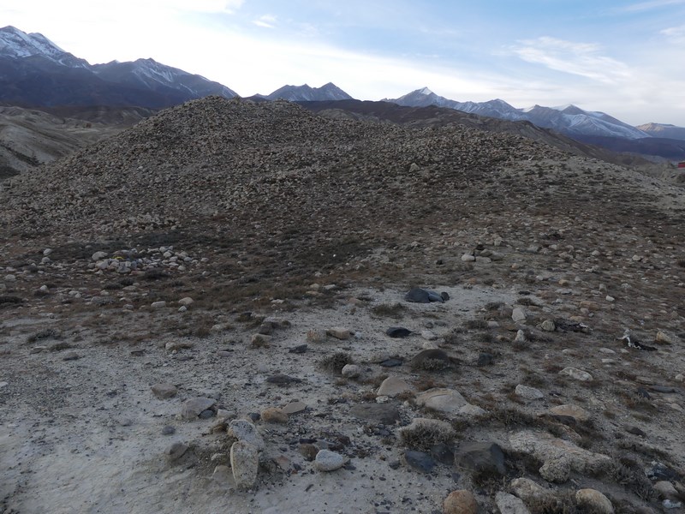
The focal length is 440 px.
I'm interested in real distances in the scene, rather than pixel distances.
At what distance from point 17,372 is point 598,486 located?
7658 mm

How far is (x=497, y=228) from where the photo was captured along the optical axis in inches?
587

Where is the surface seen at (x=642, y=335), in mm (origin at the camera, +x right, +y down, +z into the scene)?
(5242, 1368, 7719)

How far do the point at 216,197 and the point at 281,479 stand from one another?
744 inches

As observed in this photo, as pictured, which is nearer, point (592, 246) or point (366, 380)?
point (366, 380)

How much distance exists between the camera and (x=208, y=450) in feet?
15.0

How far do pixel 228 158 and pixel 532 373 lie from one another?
24.1 metres

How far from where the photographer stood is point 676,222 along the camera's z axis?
1566 centimetres

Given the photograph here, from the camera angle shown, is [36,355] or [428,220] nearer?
[36,355]

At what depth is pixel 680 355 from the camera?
23.2 feet

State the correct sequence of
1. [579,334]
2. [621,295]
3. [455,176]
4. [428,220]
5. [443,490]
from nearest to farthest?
[443,490]
[579,334]
[621,295]
[428,220]
[455,176]

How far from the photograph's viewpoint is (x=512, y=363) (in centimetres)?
667

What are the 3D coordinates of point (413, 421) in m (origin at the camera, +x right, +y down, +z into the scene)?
(0.80, 1.84, 4.95)

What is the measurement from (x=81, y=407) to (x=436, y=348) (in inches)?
199

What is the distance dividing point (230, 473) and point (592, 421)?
4.11m

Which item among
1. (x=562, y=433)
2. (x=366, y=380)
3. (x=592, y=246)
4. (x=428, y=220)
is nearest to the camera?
(x=562, y=433)

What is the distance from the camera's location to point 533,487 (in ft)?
12.8

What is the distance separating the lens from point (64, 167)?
2727cm

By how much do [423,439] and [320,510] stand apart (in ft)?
4.36

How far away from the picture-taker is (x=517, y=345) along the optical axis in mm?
7230

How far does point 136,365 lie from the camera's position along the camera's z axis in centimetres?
681

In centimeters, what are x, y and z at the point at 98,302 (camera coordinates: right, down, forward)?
(-548, 103, 991)
